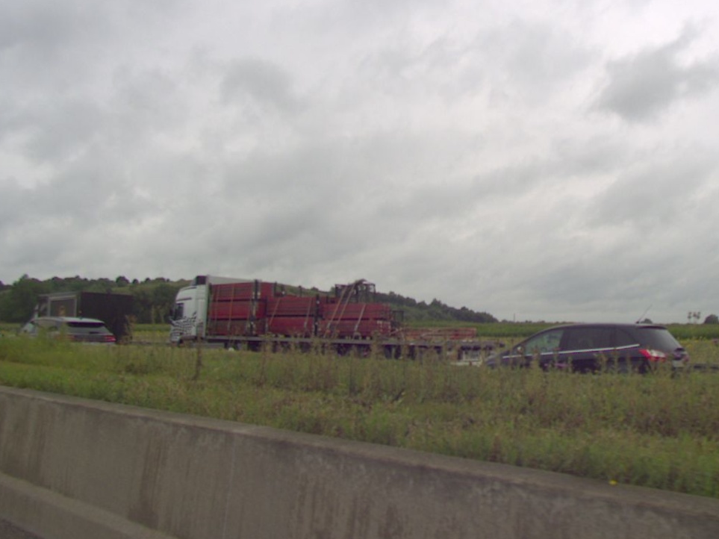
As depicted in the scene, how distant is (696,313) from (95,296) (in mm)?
27763

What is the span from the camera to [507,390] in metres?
5.59

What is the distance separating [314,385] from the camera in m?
6.67

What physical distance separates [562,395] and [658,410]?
0.67 m

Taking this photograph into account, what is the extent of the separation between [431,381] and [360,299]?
19499 millimetres

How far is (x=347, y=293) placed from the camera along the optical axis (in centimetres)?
2618

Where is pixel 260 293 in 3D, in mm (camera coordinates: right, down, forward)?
(-3621, 920, 28681)

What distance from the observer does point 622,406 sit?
4.68 m

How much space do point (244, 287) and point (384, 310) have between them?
760cm

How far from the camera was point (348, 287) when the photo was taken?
26.5m

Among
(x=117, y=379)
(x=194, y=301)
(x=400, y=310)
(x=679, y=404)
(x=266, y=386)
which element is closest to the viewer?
(x=679, y=404)

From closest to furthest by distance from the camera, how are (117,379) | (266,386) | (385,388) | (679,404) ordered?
(679,404), (385,388), (266,386), (117,379)

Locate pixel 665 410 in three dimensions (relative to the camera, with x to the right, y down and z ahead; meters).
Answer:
(1.87, 0.84, 4.34)

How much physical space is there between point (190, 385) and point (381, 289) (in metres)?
19.2

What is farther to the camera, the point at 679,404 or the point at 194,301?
the point at 194,301

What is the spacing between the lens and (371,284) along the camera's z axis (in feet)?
83.4

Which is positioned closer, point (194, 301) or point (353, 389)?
point (353, 389)

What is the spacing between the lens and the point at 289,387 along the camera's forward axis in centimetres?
687

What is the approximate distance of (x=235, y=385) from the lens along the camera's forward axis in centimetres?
688

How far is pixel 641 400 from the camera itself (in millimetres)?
4708

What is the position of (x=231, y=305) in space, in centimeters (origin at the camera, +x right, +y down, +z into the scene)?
(-488, 139, 3000)

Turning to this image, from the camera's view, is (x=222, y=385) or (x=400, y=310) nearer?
(x=222, y=385)

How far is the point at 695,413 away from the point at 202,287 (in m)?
29.2
